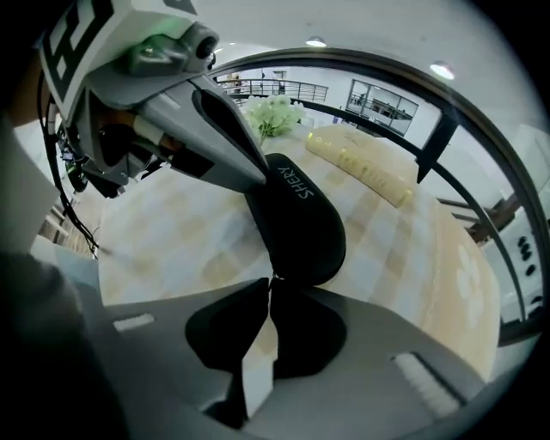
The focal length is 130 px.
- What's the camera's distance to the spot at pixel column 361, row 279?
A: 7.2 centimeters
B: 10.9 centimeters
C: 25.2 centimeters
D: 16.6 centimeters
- B: 10.9 centimeters
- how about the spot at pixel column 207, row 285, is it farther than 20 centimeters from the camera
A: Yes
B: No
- B: No
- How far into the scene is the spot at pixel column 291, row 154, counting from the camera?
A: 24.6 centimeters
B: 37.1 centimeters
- A: 24.6 centimeters
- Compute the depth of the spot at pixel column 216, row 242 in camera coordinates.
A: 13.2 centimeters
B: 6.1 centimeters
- A: 13.2 centimeters
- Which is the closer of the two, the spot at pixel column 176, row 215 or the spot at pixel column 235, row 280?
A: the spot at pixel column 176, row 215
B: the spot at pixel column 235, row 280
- B: the spot at pixel column 235, row 280
